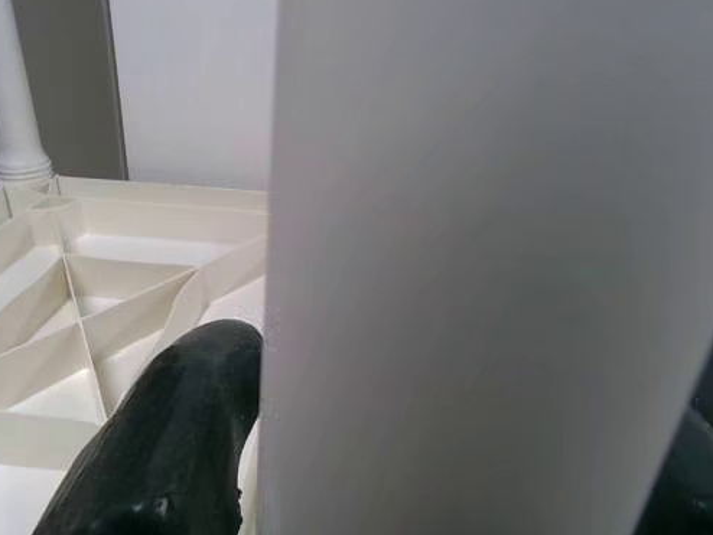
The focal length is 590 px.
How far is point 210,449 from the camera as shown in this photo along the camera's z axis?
0.213 ft

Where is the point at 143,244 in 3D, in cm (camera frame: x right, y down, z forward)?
(-17.7, -1.9, 47.5)

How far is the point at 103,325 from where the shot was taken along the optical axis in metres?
0.342

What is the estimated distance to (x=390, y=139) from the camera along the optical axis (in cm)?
6.3

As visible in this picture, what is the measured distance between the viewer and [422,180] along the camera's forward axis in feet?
0.203

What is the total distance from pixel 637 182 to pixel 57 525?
0.229ft

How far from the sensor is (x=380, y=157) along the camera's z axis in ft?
0.207

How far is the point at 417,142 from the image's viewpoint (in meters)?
0.062

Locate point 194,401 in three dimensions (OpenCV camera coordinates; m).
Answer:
(-0.019, 0.016, 0.068)

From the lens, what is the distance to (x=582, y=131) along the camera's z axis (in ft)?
0.193

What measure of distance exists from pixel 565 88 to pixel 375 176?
0.021 m

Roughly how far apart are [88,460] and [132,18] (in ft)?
1.693

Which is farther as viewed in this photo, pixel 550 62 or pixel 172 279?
pixel 172 279

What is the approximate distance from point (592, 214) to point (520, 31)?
0.77 inches

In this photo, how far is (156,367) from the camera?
0.251ft

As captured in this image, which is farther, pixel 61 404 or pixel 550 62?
pixel 61 404

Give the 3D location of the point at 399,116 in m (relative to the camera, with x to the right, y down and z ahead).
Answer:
(0.004, -0.016, 0.062)

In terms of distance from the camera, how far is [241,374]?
78 mm

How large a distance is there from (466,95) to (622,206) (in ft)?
0.065

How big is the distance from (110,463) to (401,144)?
0.046 meters
